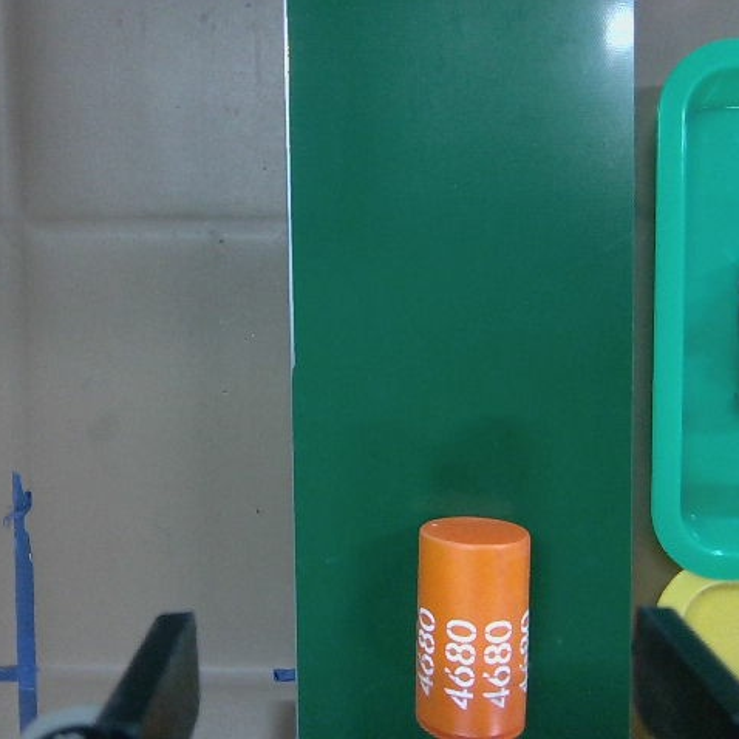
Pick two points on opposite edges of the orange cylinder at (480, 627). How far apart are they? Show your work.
Actual size ≈ 4.3 cm
Edge pixels: (418, 626), (528, 629)
Size in pixels = √((528 - 418)² + (629 - 626)²) = 110 px
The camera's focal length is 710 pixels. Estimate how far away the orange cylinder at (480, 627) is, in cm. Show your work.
Distance = focal length × actual size / size in pixels = 710 × 4.3 / 110 = 27.8 cm
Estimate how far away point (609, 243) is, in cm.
30.7
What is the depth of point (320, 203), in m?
0.307
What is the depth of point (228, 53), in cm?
37.8
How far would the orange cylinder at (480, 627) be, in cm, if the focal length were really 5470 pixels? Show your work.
Distance = focal length × actual size / size in pixels = 5470 × 4.3 / 110 = 213.8 cm
